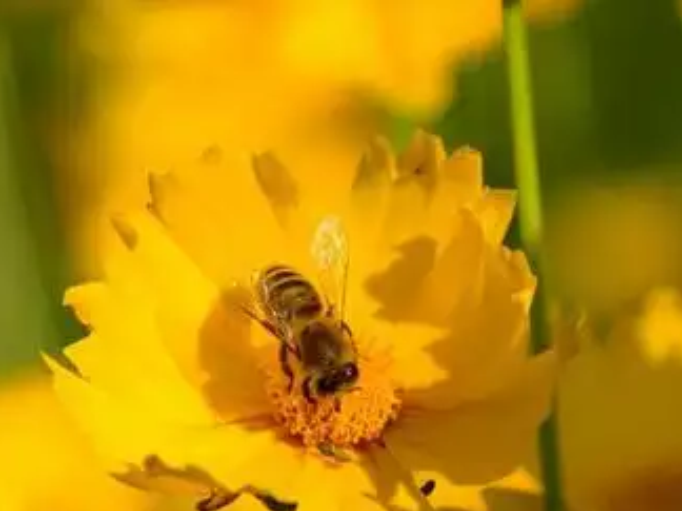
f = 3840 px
Operator: Edge to edge, how wide is the flower disc florets at [337, 411]?
Robot: 10 mm.
